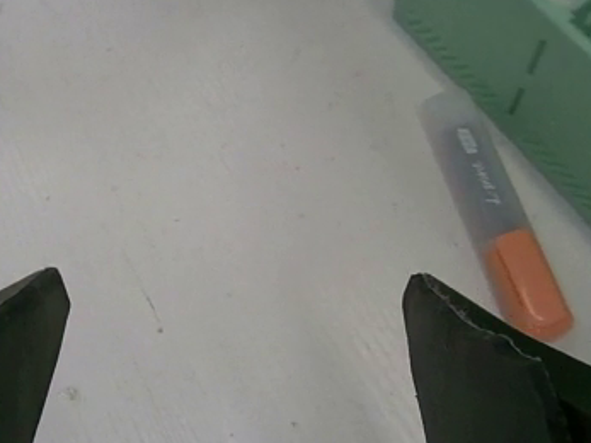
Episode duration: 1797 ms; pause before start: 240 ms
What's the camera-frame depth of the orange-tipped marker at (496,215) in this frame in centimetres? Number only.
29.3

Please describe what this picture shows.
The picture shows a pale, speckled surface with a slender grey and orange item beside a green plastic container at the upper right, and two dark gripper fingers at the lower edges.

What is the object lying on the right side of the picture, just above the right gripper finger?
It is a slender, marker-like item with a translucent grey body and an orange end.

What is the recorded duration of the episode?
The recorded duration of the episode is 1797 ms.

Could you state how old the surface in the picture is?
The photo does not reveal its age.

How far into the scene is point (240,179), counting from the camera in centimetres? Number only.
32.0

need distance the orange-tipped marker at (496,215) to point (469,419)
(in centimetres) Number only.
19.5

